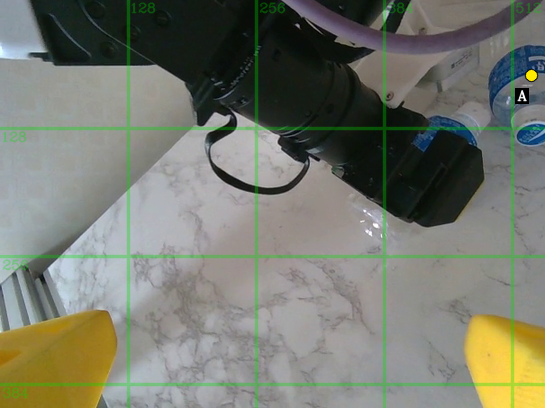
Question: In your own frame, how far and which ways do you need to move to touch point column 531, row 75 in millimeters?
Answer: 206 right / 39 up / 251 forward

